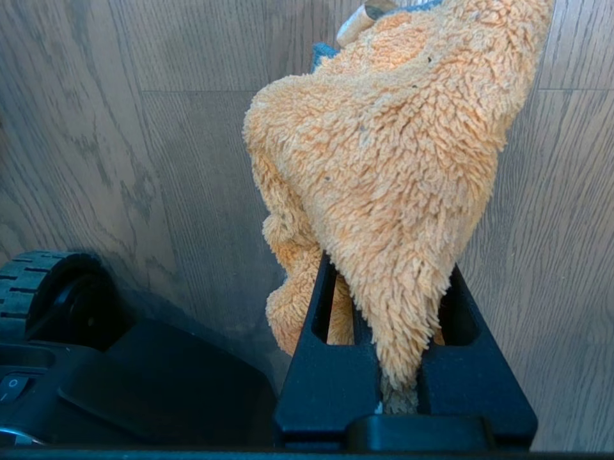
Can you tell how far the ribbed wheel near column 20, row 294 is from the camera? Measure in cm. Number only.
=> 41.7
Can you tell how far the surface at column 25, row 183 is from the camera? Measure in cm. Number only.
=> 48.4
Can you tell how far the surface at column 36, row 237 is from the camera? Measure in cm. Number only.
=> 51.7
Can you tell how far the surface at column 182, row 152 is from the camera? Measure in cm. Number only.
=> 44.3
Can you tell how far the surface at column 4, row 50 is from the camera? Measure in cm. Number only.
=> 41.9
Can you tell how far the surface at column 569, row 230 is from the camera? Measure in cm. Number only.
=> 42.7
